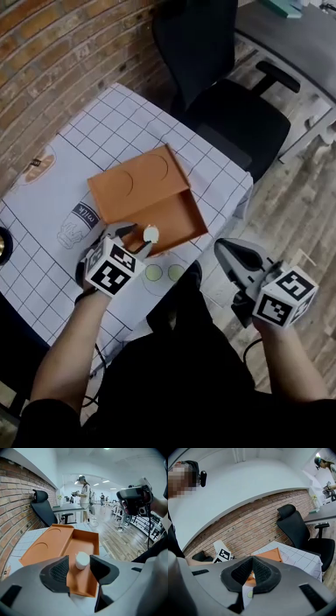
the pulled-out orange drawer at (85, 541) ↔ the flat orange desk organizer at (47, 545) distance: 17.9 centimeters.
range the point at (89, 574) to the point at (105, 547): 115.2 centimeters.
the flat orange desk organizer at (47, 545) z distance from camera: 15.6 centimeters.
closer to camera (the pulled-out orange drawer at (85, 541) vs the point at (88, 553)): The point at (88, 553).
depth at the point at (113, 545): 120.3 centimeters.
